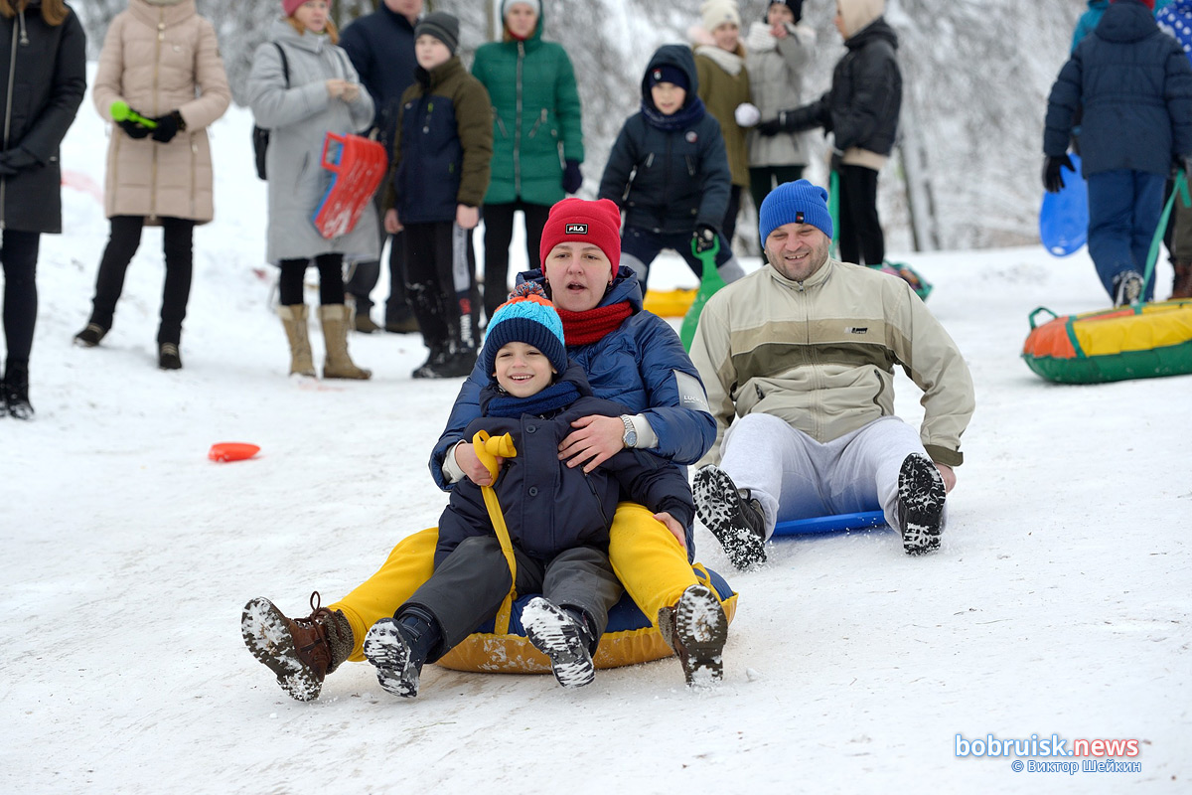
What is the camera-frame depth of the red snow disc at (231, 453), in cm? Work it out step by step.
Opposite edges: (208, 452), (259, 452)
Actual span across the line of sight ≈ 22.4 cm
Apparent span = 259 − 208 = 51 px
Focal length ≈ 2470 px
Depth = focal length × actual span / apparent span = 2470 × 22.4 / 51 = 1084.9 cm
